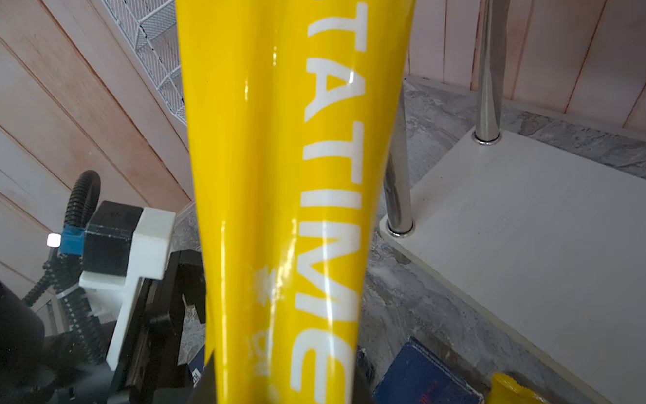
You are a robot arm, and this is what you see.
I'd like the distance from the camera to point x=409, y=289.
approximately 0.416 metres
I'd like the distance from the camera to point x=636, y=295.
approximately 0.314 metres
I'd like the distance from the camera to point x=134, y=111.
approximately 0.490 metres
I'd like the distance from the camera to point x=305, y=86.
approximately 0.065 metres
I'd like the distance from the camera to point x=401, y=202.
approximately 0.341 metres
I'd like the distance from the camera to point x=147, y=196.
approximately 0.572 metres
